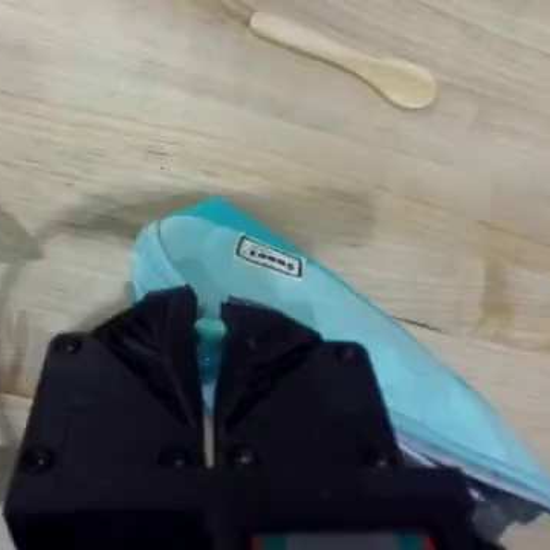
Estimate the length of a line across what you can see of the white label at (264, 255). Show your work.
True size ~ 2.9 cm
Opposite edges: (237, 244), (301, 271)
Size in the image = sqrt((301 - 237)**2 + (271 - 244)**2) = 69 px
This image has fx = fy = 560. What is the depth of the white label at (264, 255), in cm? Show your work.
Distance = focal length * true size / size in the image = 560 * 2.9 / 69 = 23.5 cm
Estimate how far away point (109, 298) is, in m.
0.303
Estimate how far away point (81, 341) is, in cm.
16.1
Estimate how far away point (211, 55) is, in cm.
30.7
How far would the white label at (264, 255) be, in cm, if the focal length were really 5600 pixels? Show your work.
Distance = focal length * true size / size in the image = 5600 * 2.9 / 69 = 235.4 cm
